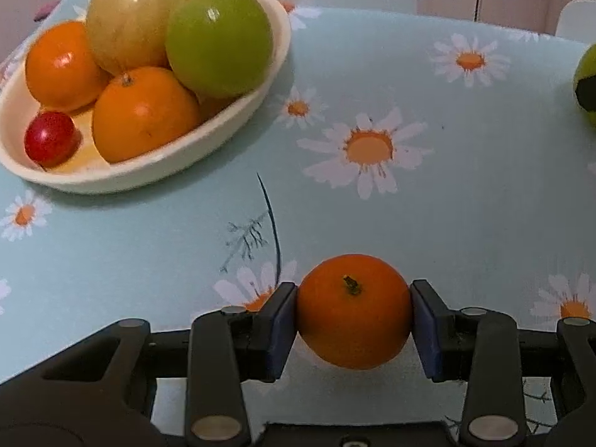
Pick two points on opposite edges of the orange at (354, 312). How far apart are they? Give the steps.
Real span: about 3.5 cm
Endpoints: (354, 254), (354, 369)
Apparent span = 369 - 254 = 115 px
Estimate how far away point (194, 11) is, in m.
0.191
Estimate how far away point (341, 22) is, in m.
0.320
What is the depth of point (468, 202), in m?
0.219
